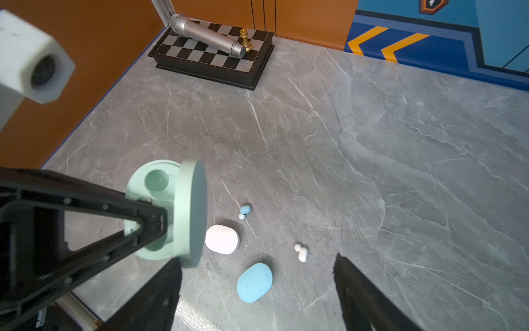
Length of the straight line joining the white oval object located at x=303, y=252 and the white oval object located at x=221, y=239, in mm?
138
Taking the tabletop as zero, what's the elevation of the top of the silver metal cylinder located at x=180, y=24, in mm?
83
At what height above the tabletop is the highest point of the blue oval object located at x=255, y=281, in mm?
26
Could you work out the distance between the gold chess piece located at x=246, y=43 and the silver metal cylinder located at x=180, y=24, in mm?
187
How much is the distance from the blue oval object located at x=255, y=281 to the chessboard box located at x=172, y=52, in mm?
549
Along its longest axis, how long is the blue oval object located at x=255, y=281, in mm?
59
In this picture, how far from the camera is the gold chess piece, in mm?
452
